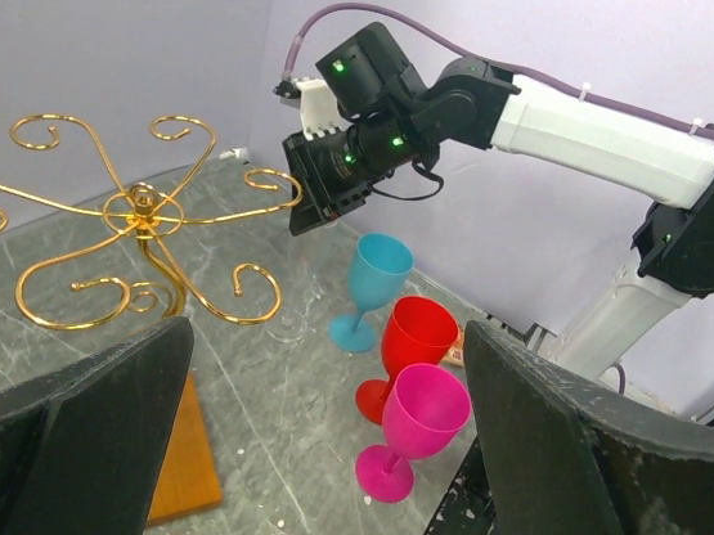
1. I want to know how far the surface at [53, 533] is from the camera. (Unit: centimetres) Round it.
~8 centimetres
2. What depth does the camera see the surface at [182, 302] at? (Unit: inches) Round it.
~17 inches
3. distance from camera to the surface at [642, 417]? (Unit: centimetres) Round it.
~8 centimetres
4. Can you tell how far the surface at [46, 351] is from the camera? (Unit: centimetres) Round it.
~61 centimetres
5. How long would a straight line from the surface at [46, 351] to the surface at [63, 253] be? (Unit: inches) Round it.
~7 inches
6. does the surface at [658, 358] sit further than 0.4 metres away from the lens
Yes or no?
yes
